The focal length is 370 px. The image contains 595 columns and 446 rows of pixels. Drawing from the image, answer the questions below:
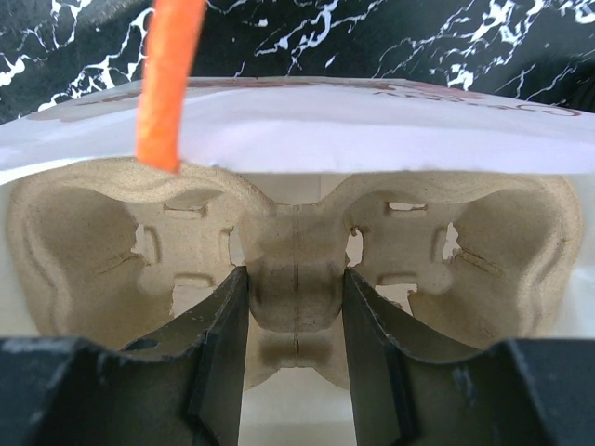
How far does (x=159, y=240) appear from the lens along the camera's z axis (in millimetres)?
169

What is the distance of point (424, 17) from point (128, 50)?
23.3cm

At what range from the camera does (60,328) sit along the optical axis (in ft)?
0.474

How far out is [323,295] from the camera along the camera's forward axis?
0.135m

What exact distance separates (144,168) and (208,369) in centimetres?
7.4

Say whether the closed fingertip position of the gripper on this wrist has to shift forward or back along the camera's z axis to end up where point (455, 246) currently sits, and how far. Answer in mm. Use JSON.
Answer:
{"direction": "forward", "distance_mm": 26}

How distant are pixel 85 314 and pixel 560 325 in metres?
0.195

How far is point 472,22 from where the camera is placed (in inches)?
11.52

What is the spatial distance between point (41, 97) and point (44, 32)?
0.157ft

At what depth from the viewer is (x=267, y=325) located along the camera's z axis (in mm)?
141

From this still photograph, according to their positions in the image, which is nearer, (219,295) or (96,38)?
(219,295)

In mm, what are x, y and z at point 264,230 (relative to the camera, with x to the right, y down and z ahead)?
(-13, 1, 127)

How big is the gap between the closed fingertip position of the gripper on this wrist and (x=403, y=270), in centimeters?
6.1

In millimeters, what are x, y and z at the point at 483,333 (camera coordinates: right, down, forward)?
(83, 48, 164)

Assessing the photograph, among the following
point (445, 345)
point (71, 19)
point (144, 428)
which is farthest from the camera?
point (71, 19)

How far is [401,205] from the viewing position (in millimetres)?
166

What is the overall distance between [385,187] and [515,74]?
0.906ft

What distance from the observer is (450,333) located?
170 mm

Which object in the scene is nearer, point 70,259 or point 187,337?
point 187,337

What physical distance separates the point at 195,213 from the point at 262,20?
193 millimetres

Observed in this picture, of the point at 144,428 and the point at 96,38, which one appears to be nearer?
the point at 144,428

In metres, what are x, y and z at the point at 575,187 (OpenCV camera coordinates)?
(0.095, -0.014, 0.125)

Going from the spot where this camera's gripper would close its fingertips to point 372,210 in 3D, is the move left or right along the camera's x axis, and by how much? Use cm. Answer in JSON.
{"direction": "right", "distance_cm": 3.3}

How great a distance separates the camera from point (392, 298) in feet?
0.592

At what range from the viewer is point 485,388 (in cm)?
3.8

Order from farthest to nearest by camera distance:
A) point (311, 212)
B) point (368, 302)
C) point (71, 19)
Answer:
point (71, 19) → point (311, 212) → point (368, 302)

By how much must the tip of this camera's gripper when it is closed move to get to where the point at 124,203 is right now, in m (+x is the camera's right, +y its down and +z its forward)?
(-0.074, -0.029, 0.007)
